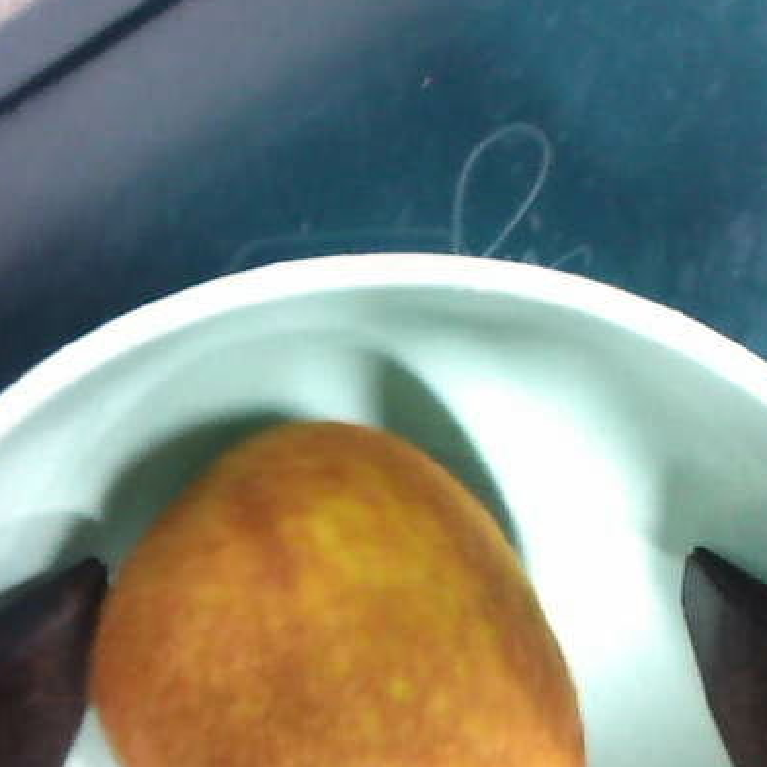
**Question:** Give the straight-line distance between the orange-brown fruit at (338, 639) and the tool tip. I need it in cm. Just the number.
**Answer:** 2.2

